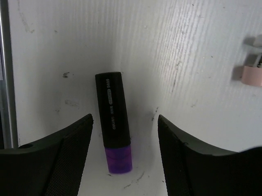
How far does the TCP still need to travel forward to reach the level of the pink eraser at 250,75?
Looking down the gripper's axis, the fingertips are behind the pink eraser at 250,75 by 0.020 m.
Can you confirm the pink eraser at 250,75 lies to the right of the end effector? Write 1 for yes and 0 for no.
1
